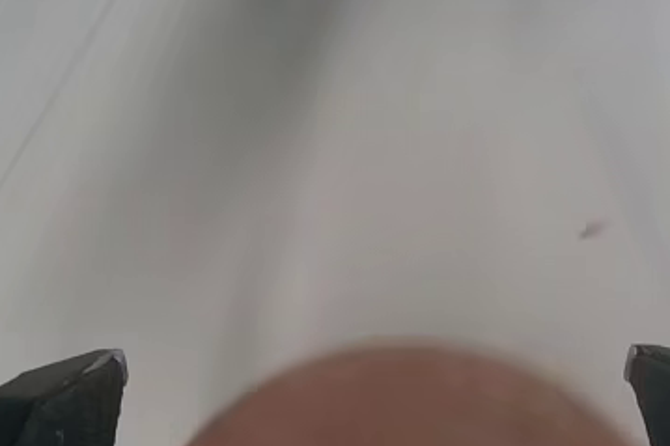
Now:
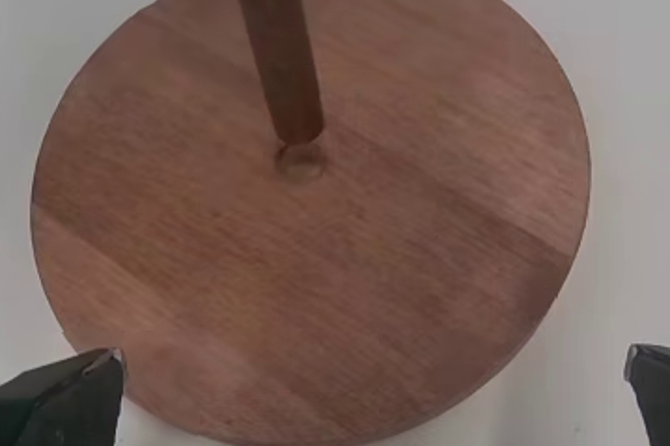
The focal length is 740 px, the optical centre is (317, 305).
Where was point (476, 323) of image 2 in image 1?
out of view
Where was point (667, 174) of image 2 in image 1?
out of view
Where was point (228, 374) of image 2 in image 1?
out of view
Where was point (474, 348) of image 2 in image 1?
out of view
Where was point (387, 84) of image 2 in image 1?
out of view
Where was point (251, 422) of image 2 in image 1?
out of view
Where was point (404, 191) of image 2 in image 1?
out of view
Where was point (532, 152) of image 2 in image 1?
out of view
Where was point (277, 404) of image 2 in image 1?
out of view
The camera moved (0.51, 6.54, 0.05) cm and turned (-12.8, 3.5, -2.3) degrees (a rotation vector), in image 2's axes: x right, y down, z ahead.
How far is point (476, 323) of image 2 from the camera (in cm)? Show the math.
Same point in image 1: out of view, so can't triangulate
Depth: about 16.3 cm
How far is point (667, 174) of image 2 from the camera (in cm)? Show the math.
Same point in image 1: out of view, so can't triangulate
Depth: about 18.4 cm
